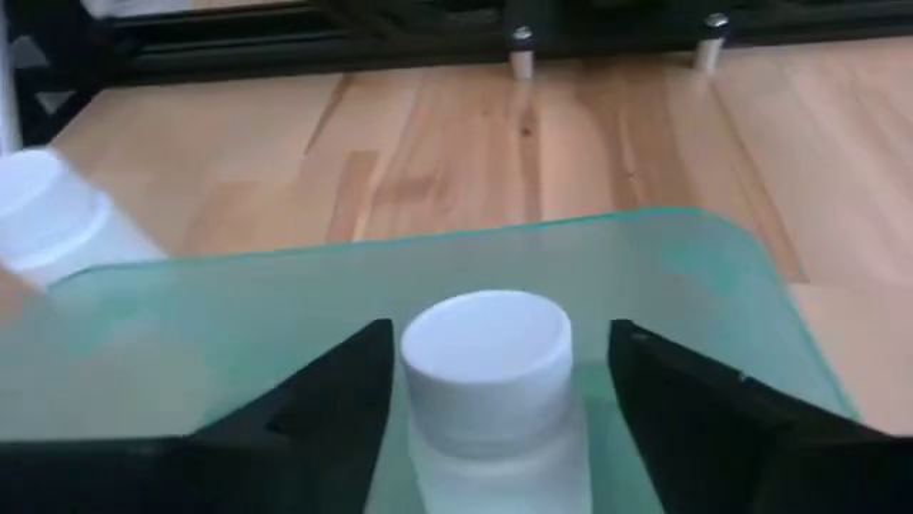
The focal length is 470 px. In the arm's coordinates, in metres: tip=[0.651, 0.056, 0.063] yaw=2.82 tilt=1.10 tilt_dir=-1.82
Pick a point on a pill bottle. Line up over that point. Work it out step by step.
Pill bottle: at (487, 374)
Spot straight below the gripper: (510, 337)
Gap right in the picture ~ -0.004 m
Gap up in the picture ~ -0.016 m
Picture right, in the arm's axes = (cos(yaw), sin(yaw)) = (cos(2.82), sin(2.82)) = (-0.949, 0.316)
Picture up, in the arm's axes = (-sin(yaw), cos(yaw)) = (-0.316, -0.949)
Move = gap right * picture right + gap up * picture up = -0.004 * (-0.949, 0.316) + (-0.016) * (-0.316, -0.949) = (0.009, 0.014) m
New position = tip + move = (0.651, 0.056) + (0.009, 0.014) = (0.660, 0.070) m
Distance to move = sqrt(0.009**2 + 0.014**2) = 0.017 m
Already lined up (within 0.02 m)? 0.017 < 0.02, so yes
